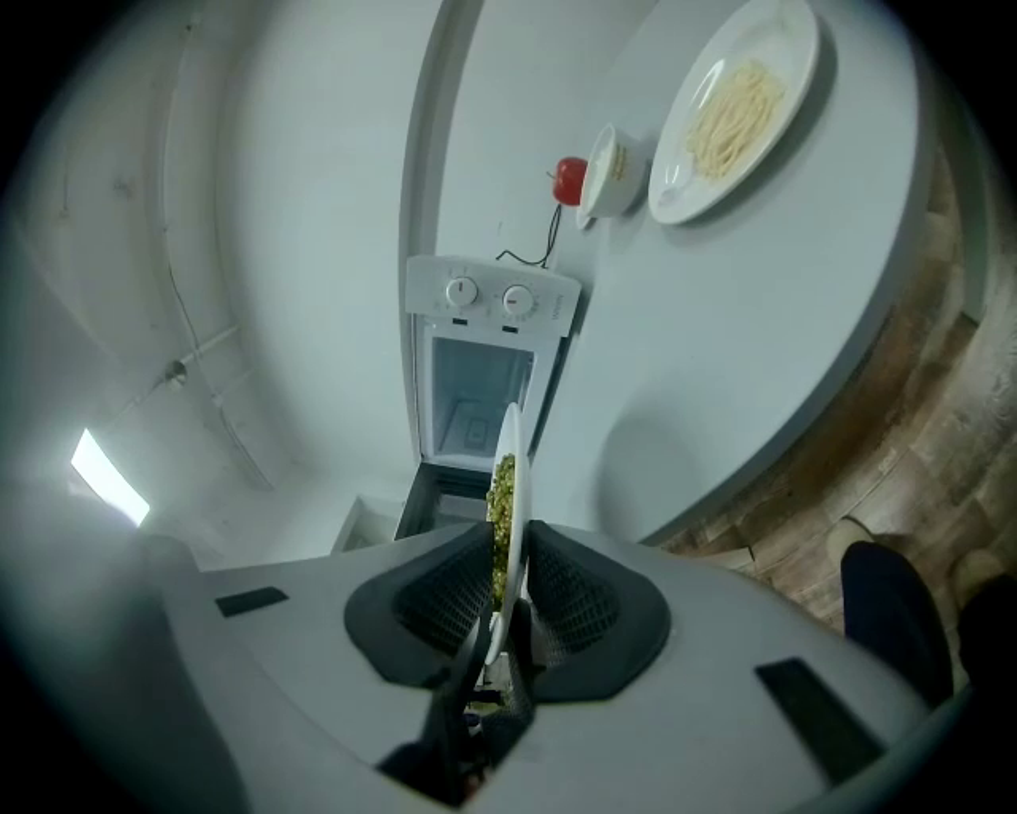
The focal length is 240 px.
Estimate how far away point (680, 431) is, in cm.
12.3
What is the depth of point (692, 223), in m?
0.11
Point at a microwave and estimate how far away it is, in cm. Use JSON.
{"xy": [493, 326], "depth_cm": 36.6}
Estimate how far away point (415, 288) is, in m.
0.30
